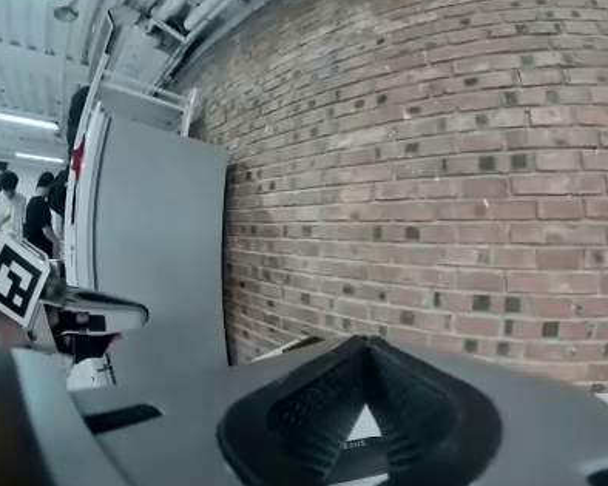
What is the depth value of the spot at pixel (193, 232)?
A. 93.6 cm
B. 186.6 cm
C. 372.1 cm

A. 93.6 cm

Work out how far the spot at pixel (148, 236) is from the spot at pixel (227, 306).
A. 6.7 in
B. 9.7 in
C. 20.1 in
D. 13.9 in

C. 20.1 in

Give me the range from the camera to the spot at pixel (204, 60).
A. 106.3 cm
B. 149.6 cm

B. 149.6 cm

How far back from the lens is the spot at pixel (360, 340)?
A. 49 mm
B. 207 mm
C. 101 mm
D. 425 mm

C. 101 mm

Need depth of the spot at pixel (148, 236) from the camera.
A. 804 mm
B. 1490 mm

A. 804 mm

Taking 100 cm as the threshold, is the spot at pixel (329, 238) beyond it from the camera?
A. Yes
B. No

B. No

